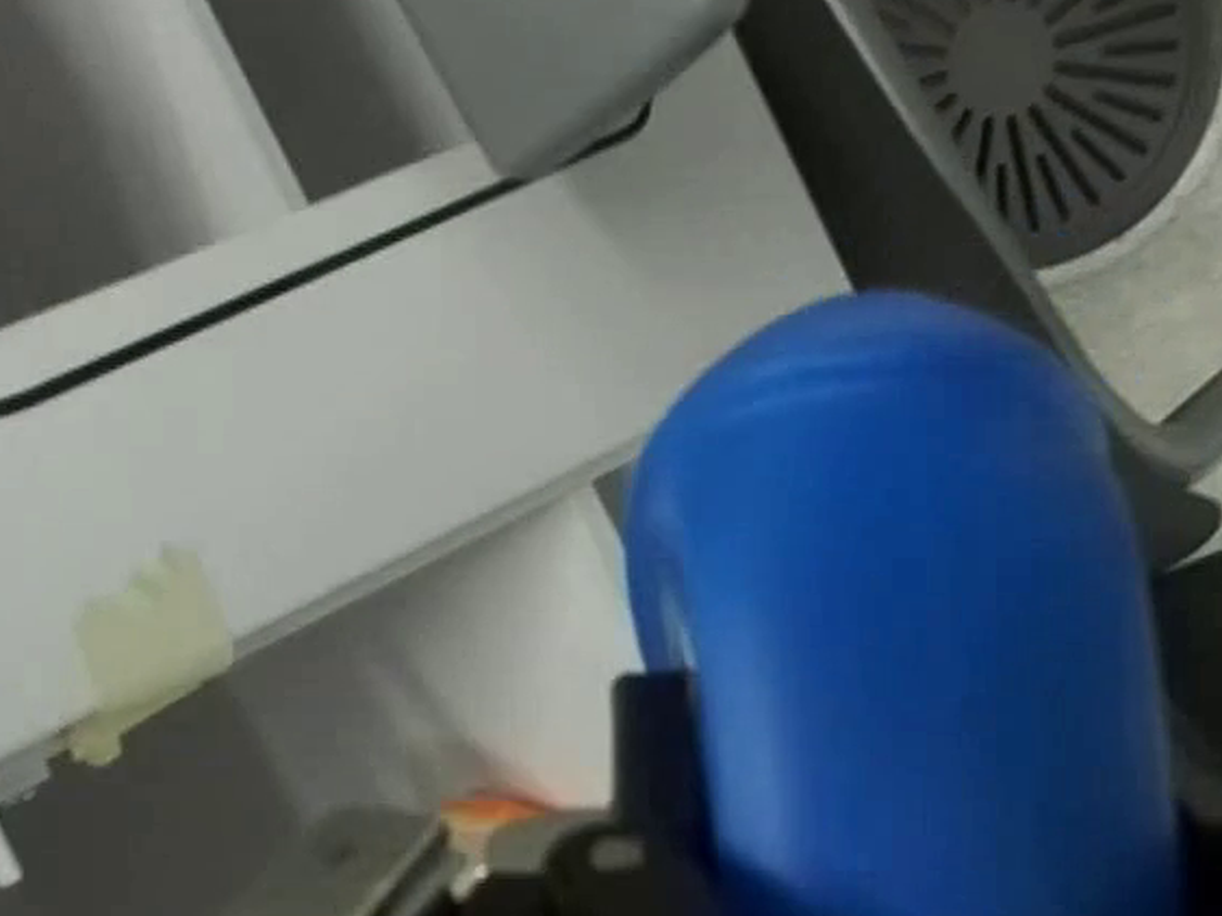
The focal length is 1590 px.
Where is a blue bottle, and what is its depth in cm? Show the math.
Pixel: (927, 687)
Endpoints: (697, 747), (1159, 683)
Size in pixels = sqrt((1159 - 697)^2 + (747 - 683)^2) = 466 px
True size ≈ 4.1 cm
Depth = focal length * true size / size in pixels = 1590 * 4.1 / 466 = 14.0 cm
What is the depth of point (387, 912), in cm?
12.1
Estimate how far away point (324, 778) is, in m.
0.384
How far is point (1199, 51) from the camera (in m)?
0.781
